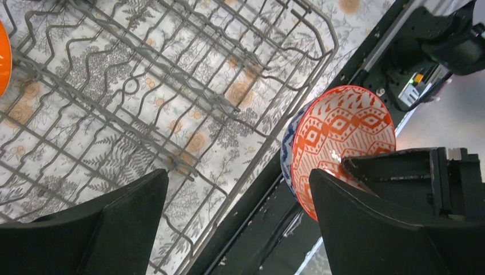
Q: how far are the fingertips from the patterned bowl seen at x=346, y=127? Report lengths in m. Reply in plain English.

Around 0.145 metres, I'd say.

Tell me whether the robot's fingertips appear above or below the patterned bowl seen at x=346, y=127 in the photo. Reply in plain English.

In the photo, the robot's fingertips are below the patterned bowl seen at x=346, y=127.

